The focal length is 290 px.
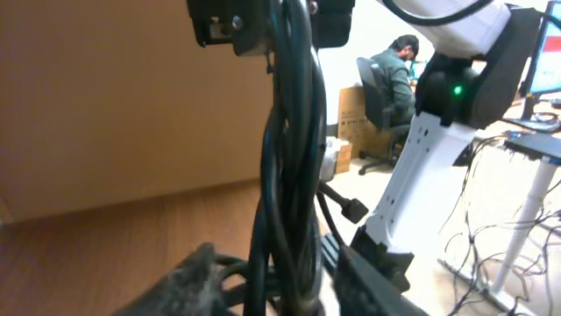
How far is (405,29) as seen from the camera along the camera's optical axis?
102.07 inches

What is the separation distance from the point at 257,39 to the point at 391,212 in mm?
341

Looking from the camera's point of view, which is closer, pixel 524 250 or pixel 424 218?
pixel 424 218

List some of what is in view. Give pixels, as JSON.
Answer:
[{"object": "cables", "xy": [289, 158]}]

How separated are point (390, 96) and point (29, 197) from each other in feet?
7.50

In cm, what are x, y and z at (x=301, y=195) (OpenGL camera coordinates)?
(0.7, -1.2, -9.1)

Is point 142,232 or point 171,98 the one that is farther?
point 171,98

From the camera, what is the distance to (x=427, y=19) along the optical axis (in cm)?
28.8

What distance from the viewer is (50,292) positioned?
0.55 meters

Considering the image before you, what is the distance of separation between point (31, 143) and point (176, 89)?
1.252ft

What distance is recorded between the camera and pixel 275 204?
9.1 cm

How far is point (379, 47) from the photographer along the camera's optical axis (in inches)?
101.93

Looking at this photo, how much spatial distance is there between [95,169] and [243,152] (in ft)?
1.36

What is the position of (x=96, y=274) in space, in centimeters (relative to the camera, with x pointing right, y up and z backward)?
(-38.5, -24.1, -58.8)

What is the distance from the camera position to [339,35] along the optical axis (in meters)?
0.18

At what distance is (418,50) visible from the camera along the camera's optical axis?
95.78 inches

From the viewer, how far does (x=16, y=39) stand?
62.7cm

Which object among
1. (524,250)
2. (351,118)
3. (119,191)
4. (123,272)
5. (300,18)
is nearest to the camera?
(300,18)
